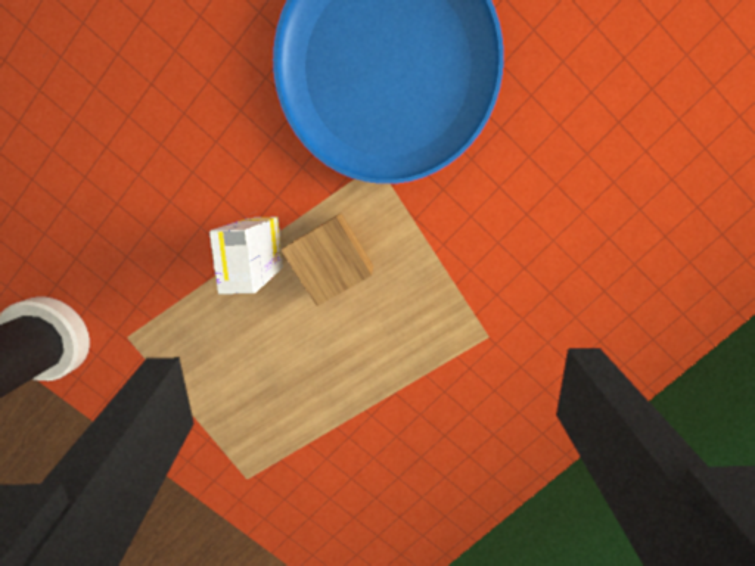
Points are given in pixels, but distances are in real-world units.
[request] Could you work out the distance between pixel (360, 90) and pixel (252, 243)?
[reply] 17.7 centimetres
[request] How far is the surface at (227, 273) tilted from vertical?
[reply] 90°
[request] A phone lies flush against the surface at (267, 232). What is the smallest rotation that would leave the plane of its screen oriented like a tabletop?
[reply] 90°
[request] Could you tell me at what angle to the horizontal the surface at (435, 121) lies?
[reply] 0°
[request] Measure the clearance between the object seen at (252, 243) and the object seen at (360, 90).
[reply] 7.2 centimetres
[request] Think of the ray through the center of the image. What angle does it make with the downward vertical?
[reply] 15°
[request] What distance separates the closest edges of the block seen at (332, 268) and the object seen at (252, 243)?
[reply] 1.0 centimetres
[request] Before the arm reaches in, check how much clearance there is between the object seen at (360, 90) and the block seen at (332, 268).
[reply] 3.6 centimetres
